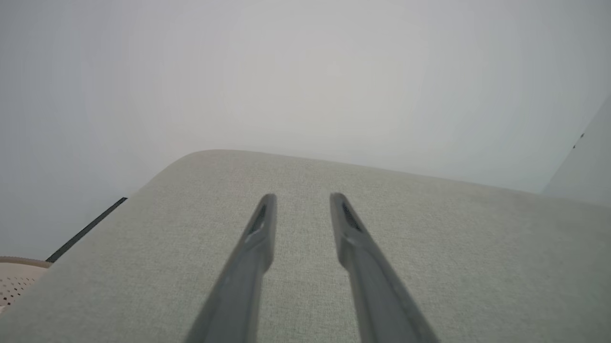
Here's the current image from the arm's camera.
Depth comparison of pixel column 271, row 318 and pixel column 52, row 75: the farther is pixel column 52, row 75.
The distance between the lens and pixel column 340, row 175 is 43.3 cm.
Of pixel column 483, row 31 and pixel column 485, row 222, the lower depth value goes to pixel column 485, row 222.
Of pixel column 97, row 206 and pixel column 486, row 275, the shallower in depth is pixel column 486, row 275.
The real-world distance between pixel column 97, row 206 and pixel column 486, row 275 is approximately 103.0 cm.
